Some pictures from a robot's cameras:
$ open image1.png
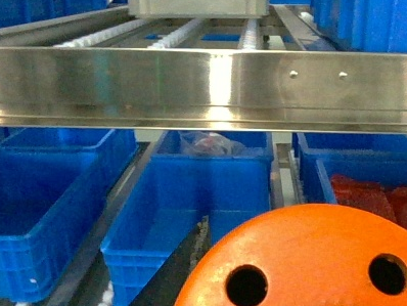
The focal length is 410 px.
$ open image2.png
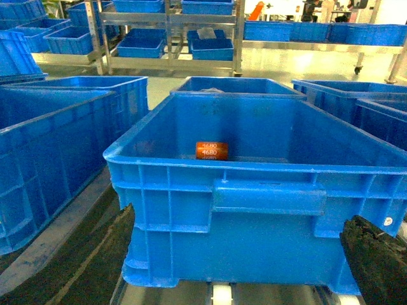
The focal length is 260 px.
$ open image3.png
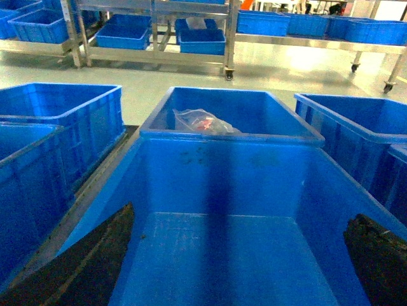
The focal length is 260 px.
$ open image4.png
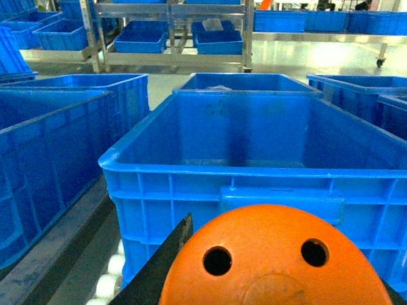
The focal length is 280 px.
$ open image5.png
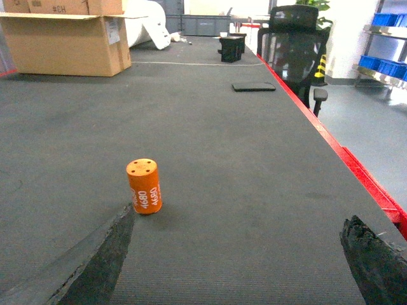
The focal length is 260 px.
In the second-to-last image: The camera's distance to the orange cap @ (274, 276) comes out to 2.4 inches.
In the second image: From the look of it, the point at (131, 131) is 13.0 inches from the camera.
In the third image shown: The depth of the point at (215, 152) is 17.8 inches.
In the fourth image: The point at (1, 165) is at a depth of 13.4 inches.
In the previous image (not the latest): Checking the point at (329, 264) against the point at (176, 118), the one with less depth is the point at (329, 264).
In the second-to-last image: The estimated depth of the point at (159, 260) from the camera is 2.9 inches.
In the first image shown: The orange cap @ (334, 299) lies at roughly 2.7 inches from the camera.
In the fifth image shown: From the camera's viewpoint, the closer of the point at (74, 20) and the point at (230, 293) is the point at (230, 293).
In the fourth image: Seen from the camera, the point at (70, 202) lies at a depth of 19.2 inches.
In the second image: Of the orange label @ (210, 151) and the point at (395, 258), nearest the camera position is the point at (395, 258).
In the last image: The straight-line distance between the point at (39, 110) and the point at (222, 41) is 41.6 inches.
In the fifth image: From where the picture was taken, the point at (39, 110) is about 31.4 inches away.
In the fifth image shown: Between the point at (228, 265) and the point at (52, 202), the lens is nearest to the point at (228, 265).
